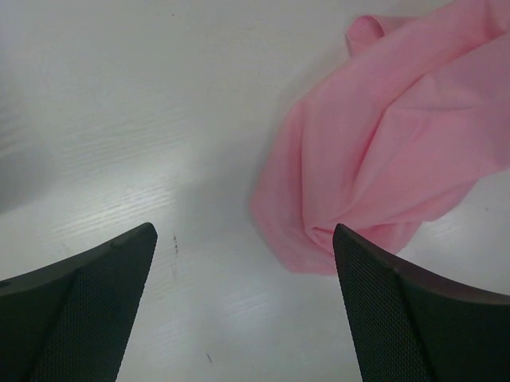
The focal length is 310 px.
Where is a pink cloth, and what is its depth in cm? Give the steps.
Location: (386, 145)
Opposite edges: (344, 64), (453, 206)
Size in pixels = √((453 - 344)² + (206 - 64)²) = 179 px
Physical size ≈ 20.6 cm
Depth = focal length × physical size / size in pixels = 310 × 20.6 / 179 = 35.7 cm
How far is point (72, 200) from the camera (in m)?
0.304
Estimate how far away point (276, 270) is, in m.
0.339
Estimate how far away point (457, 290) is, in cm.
7.5
